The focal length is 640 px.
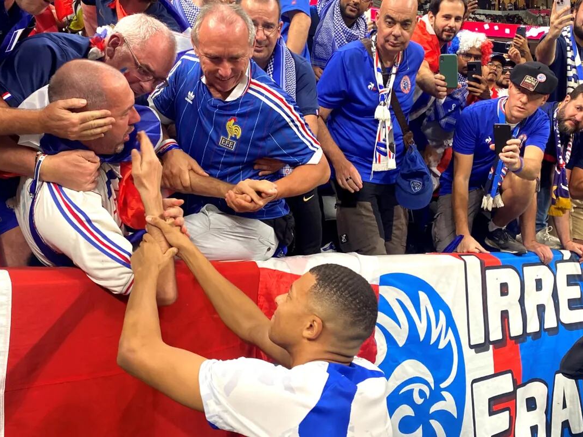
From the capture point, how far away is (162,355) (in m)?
1.88

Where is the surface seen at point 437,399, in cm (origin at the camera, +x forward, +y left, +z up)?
(342, -77, -95)

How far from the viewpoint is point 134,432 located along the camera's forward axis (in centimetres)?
231

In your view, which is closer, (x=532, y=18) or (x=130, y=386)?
(x=130, y=386)

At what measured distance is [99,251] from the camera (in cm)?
212

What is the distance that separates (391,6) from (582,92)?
1.91 meters

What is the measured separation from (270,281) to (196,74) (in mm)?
965

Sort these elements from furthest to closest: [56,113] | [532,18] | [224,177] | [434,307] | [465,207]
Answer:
[532,18]
[465,207]
[434,307]
[224,177]
[56,113]

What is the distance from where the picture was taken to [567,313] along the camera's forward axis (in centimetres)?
423

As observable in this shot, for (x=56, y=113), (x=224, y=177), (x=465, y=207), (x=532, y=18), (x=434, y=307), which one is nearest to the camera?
(x=56, y=113)

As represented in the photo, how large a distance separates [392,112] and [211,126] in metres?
1.55

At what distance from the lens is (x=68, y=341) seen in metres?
2.16

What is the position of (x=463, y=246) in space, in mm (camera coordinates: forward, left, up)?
(4066, -1077, -178)

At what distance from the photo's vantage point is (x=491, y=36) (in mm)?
21135

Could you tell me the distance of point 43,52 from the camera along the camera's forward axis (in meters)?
2.29

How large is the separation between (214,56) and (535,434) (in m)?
2.95

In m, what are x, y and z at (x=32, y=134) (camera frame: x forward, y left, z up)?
(2.16, 0.89, 0.29)

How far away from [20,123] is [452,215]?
3110 millimetres

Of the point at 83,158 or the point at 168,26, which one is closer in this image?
the point at 83,158

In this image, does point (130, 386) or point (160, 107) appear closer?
point (130, 386)

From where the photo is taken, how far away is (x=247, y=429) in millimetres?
1829

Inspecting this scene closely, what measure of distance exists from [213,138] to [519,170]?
225 centimetres

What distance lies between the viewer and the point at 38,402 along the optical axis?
2.09 meters
